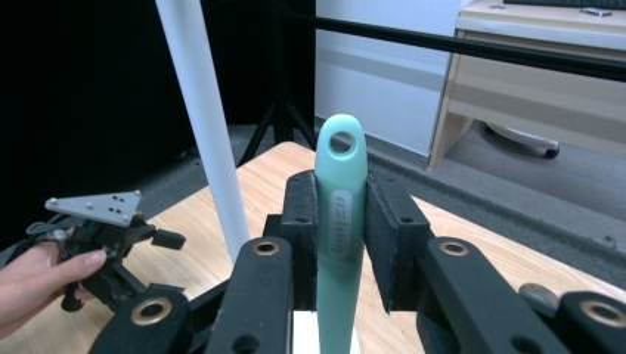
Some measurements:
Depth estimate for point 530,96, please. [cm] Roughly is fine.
121 centimetres
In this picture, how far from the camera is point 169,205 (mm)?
1468 millimetres
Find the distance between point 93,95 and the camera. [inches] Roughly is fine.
46 inches
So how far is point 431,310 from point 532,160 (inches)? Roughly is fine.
78 inches
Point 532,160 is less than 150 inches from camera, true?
yes
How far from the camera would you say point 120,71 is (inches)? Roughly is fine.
48 inches
